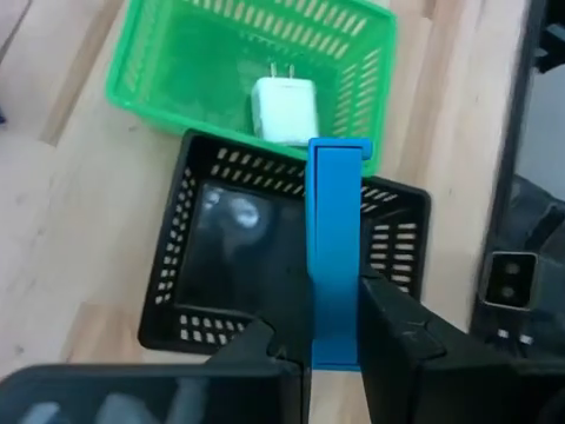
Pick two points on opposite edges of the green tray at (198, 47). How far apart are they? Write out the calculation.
Real size: about 15.0 cm
Edges: (123, 34), (387, 93)
Apparent size = sqrt((387 - 123)^2 + (93 - 34)^2) = 271 px
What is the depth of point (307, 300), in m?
0.082
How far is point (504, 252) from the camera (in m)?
0.294
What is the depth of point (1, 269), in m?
0.208
